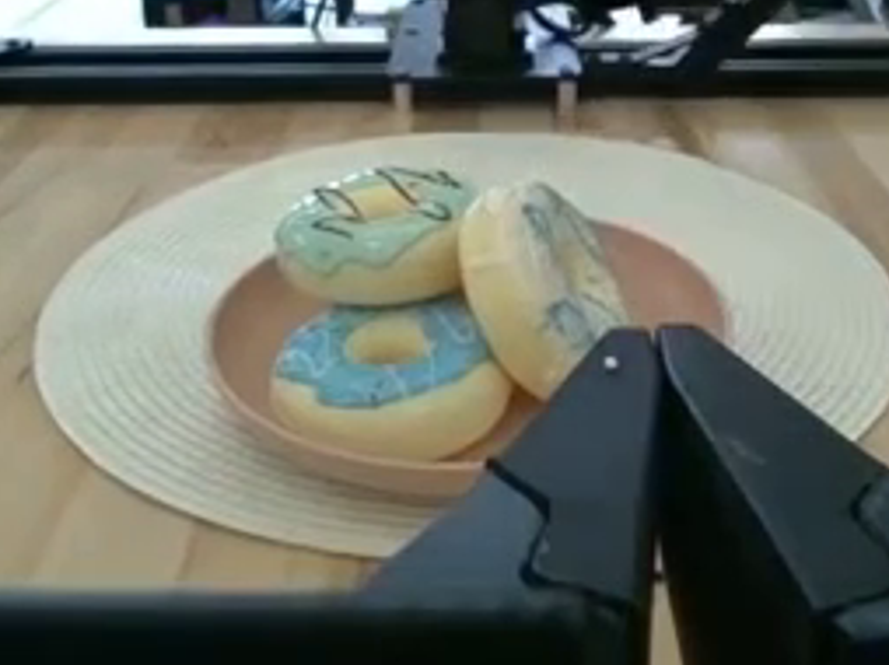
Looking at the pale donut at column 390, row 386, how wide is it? Approximately 7.6 cm.
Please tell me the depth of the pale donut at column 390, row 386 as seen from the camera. About 36.7 cm from the camera.
